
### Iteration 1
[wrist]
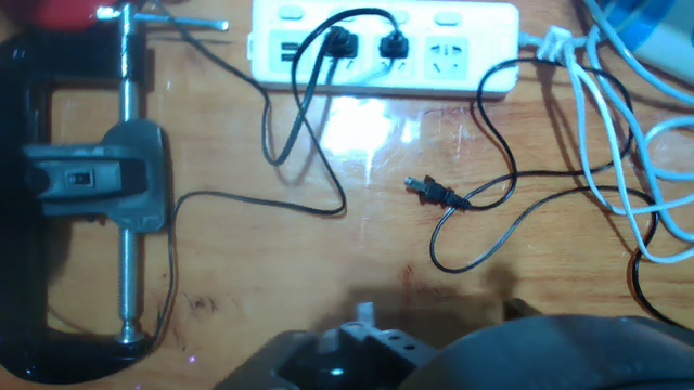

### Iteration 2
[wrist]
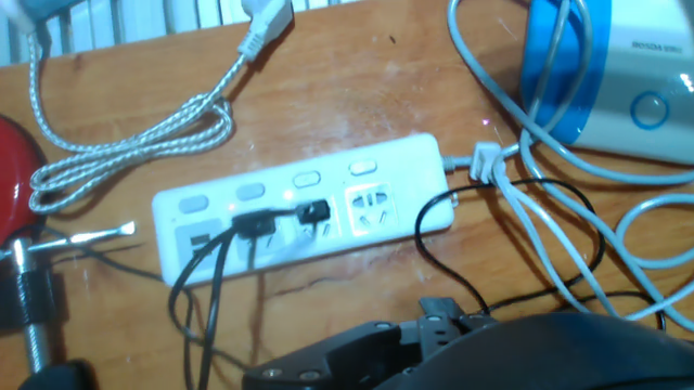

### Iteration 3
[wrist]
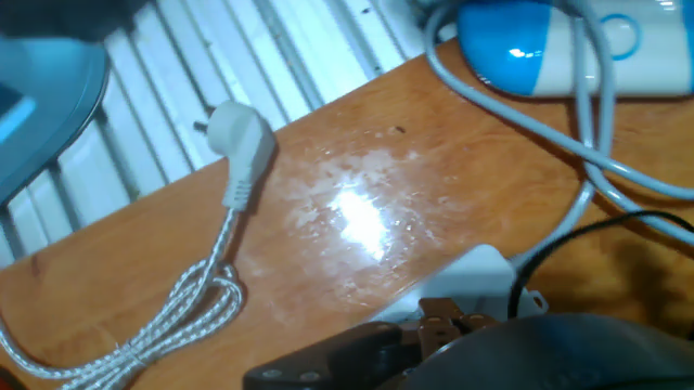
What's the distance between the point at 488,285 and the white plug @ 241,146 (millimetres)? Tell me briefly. About 166 millimetres apart.
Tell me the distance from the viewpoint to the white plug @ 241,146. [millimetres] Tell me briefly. About 298 millimetres from the camera.
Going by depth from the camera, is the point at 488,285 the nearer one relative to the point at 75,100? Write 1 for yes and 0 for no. 1
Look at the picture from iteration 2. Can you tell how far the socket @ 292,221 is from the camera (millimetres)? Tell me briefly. I'd say 354 millimetres.
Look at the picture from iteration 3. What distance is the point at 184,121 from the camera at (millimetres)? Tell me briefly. Roughly 339 millimetres from the viewpoint.
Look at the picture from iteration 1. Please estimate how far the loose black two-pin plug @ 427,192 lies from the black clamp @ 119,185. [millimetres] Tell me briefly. My estimate is 242 millimetres.
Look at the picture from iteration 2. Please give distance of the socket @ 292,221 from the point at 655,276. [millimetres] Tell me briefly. That's roughly 274 millimetres.
